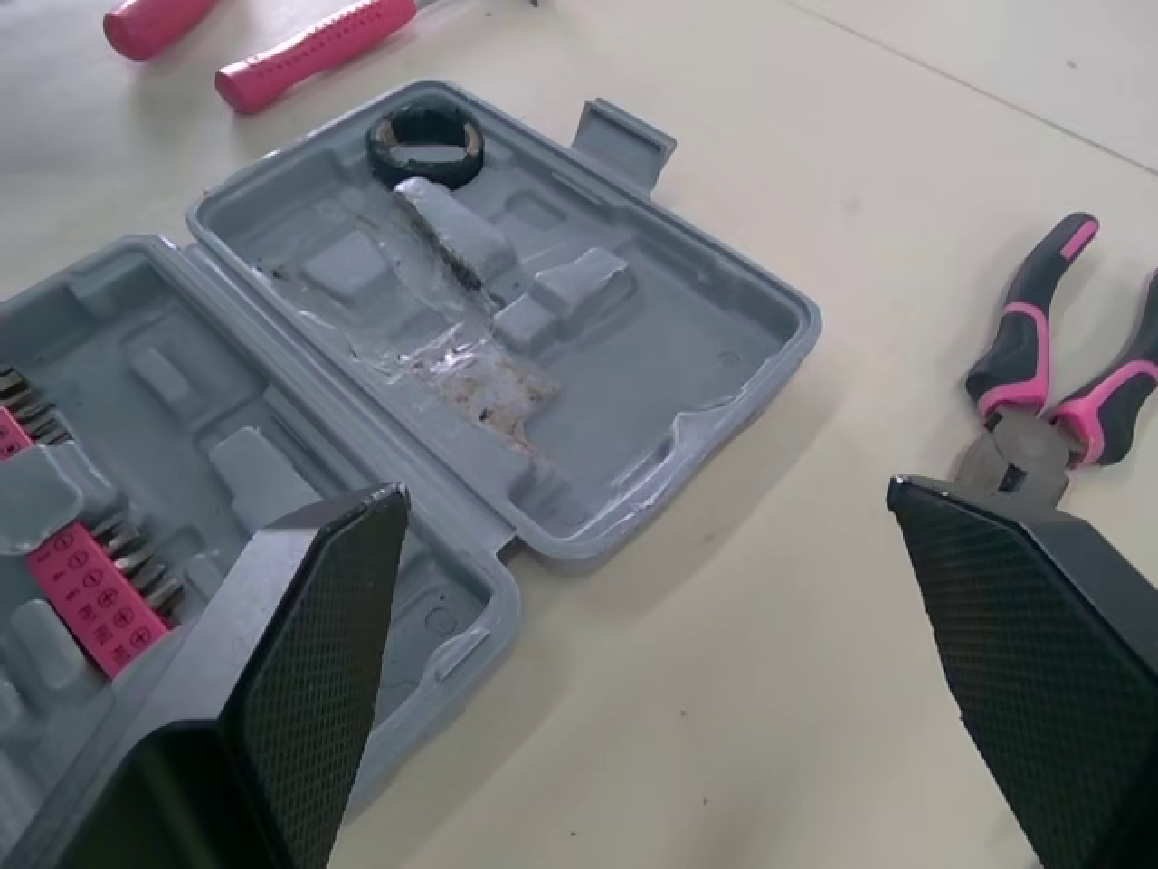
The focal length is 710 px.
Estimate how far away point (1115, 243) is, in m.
0.275
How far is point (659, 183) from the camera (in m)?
0.299
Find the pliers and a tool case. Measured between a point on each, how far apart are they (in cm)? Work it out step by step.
Pliers: pixel (1026, 451), depth: about 21.0 cm
Tool case: pixel (299, 357), depth: about 22.3 cm
Difference in the image plane: about 22.3 cm
Depth difference = 22.3 - 21.0 = 1.3 cm
Distance = sqrt(difference in the image plane^2 + depth difference^2) = sqrt(22.3^2 + 1.3^2) = 22.3 cm
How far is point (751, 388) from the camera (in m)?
0.209
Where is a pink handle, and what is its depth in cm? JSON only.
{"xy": [250, 82], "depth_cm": 31.3}
